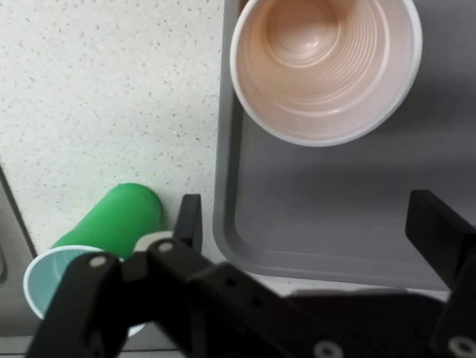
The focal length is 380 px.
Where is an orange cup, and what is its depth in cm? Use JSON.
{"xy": [326, 63], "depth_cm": 28.8}
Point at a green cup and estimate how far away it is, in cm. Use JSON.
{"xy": [107, 223], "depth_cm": 29.4}
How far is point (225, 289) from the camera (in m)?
0.09
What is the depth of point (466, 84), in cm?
30.8
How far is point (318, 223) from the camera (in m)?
0.38
